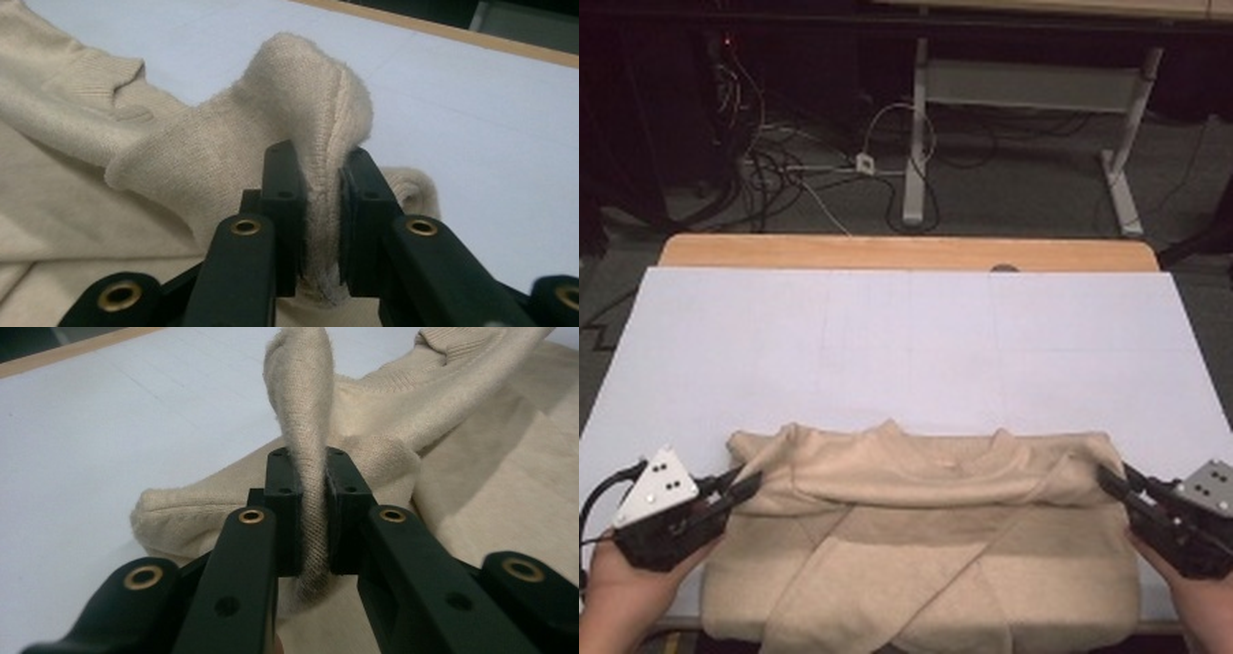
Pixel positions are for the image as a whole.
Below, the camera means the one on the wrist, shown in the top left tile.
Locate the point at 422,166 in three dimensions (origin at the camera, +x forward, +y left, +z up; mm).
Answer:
(249, -92, -2)

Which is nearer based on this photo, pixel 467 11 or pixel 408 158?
pixel 408 158

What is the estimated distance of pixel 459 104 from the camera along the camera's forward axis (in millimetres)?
313

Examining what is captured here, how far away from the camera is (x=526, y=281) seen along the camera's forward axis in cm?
18.8

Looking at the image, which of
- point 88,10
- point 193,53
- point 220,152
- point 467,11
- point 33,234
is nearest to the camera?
point 220,152

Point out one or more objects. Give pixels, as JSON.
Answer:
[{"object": "fabric", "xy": [307, 97]}]

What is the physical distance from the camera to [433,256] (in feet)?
0.20

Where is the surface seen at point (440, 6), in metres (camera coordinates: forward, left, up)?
(1.541, -0.654, 0.684)

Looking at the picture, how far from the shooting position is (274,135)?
12.6 centimetres

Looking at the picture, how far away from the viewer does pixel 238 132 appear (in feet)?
0.43

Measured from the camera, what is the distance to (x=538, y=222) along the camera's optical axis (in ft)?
0.72

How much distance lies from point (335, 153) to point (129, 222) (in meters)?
0.15

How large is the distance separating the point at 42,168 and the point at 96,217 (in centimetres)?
6.0

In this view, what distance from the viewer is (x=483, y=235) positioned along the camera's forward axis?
0.21 m

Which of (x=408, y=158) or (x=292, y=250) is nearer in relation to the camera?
(x=292, y=250)

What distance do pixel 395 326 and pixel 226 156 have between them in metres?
0.08

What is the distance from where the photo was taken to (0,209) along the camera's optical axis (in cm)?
20.1
